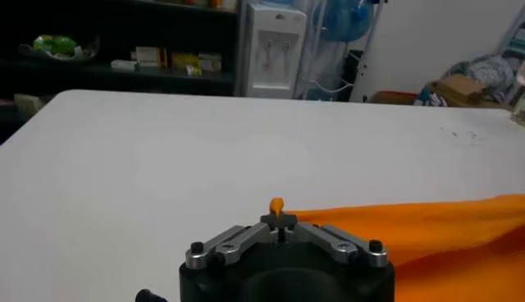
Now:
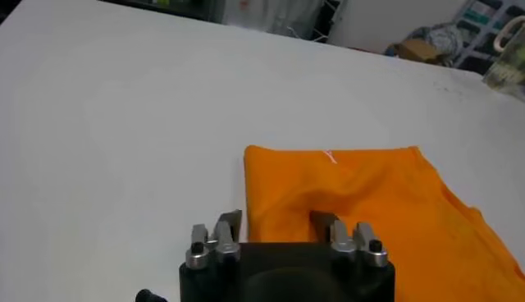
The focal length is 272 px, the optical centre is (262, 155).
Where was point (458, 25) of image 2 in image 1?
[504, 55]
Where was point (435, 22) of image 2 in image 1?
[476, 55]
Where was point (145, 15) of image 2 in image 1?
[145, 98]
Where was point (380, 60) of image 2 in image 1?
[377, 110]
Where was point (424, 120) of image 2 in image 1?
[411, 172]
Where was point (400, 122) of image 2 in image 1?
[378, 177]
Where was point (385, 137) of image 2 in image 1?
[353, 196]
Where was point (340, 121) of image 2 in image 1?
[303, 181]
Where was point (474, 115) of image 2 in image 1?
[485, 160]
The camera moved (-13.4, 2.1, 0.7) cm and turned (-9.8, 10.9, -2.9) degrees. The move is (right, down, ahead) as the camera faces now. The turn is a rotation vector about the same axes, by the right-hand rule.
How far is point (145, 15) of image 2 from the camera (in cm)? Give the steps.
In image 1: (145, 98)
Lens distortion: small
With the camera's turn undone = (145, 98) rotated by (9.8, -10.9, 2.9) degrees = (73, 29)
Parallax in x = 73 - 145 = -72 px
Pixels from centre = 73 - 262 = -189 px
Depth = (focal length × move right - pixels from centre × move ahead) / parallax = (272 × (-13.4) - (-189) × 0.7) / (-72) = (-3644.8 - (-132.3)) / (-72) = -3512.5 / (-72) = 48.8 cm
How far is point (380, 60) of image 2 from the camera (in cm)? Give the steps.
In image 1: (377, 110)
Lens distortion: small
With the camera's turn undone = (377, 110) rotated by (9.8, -10.9, 2.9) degrees = (326, 69)
Parallax in x = 326 - 380 = -54 px
Pixels from centre = 326 - 262 = 64 px
Depth = (focal length × move right - pixels from centre × move ahead) / parallax = (272 × (-13.4) - 64 × 0.7) / (-54) = (-3644.8 - 44.8) / (-54) = -3689.6 / (-54) = 68.3 cm
